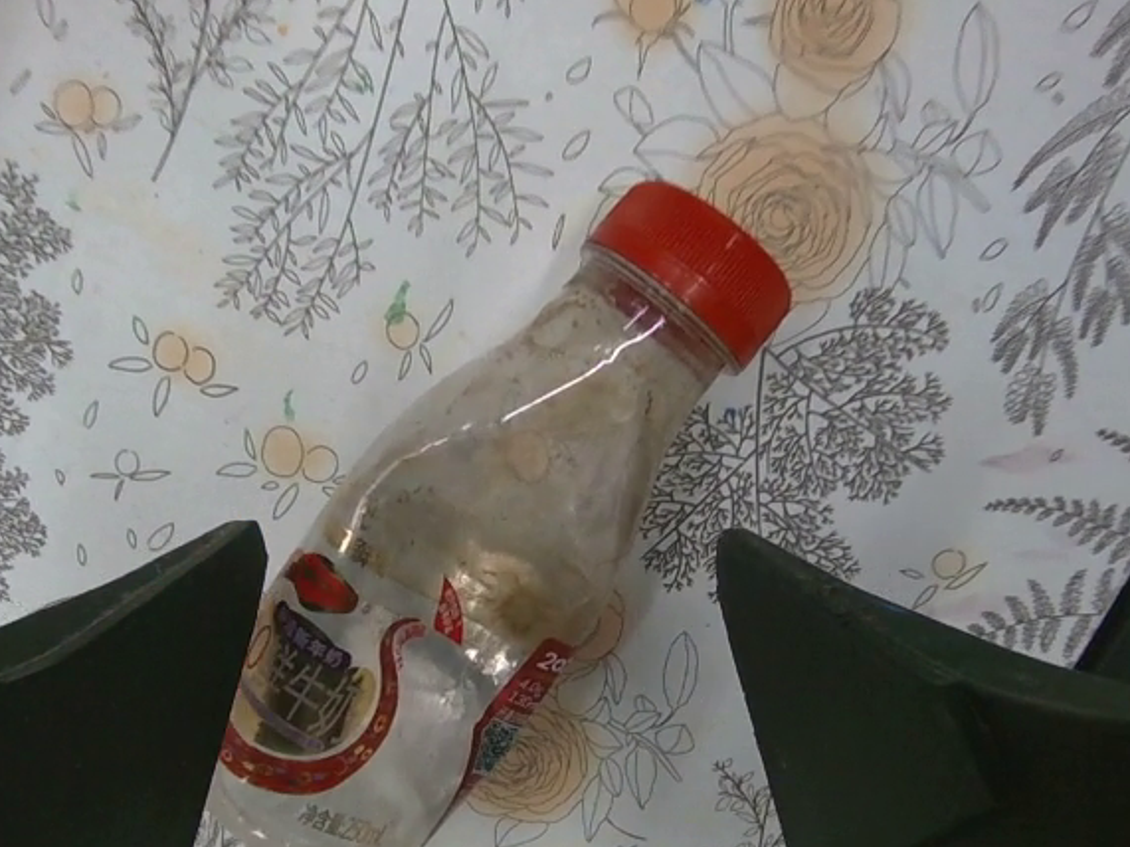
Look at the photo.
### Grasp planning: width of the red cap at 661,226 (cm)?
The red cap at 661,226 measures 1.6 centimeters across.

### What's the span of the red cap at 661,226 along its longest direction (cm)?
The object referred to as the red cap at 661,226 is roughly 3.7 centimeters long.

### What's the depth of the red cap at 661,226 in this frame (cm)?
From the viewpoint of this photo, the red cap at 661,226 is 13.8 centimeters away.

